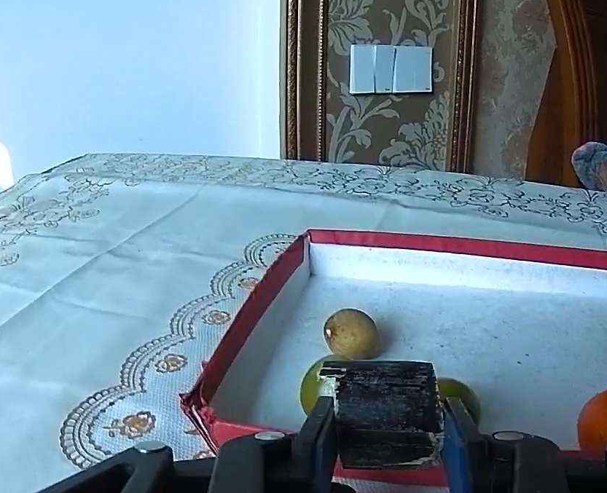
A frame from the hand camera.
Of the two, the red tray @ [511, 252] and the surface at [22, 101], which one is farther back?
the surface at [22, 101]

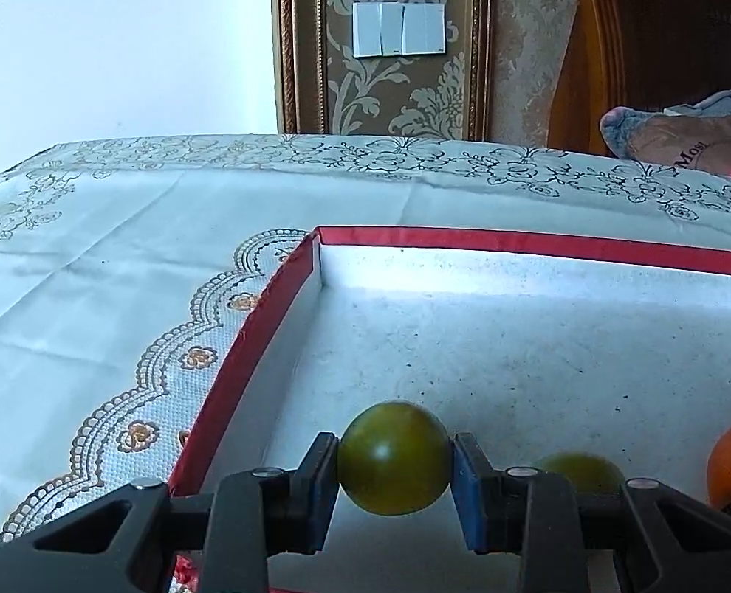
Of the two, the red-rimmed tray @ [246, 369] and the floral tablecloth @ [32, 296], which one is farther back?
the floral tablecloth

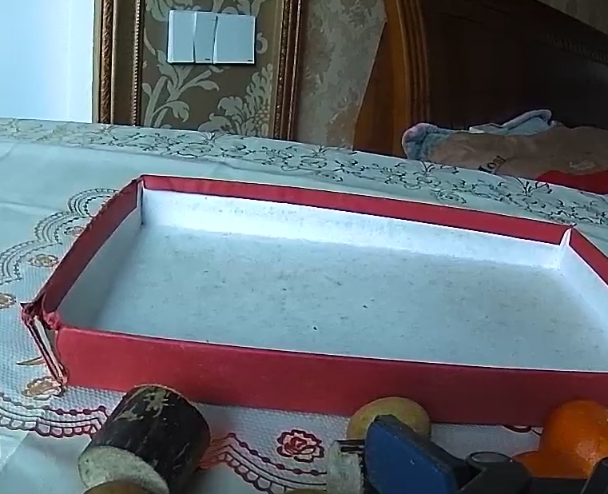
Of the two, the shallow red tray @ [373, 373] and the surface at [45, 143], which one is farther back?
the surface at [45, 143]

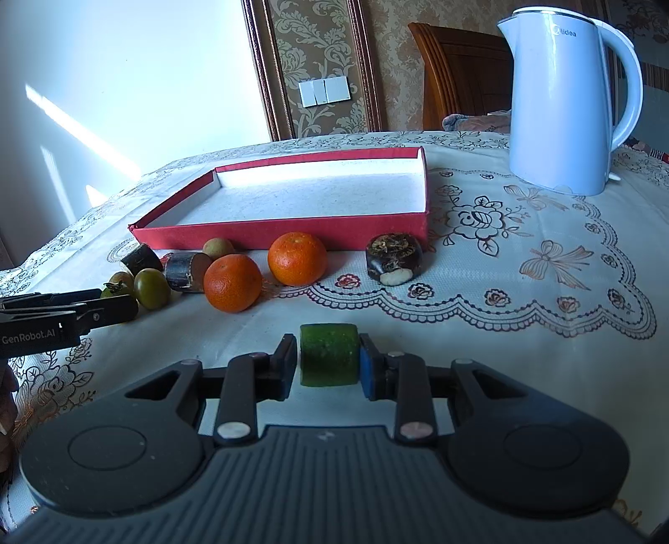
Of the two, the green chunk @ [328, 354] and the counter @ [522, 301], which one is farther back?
the counter

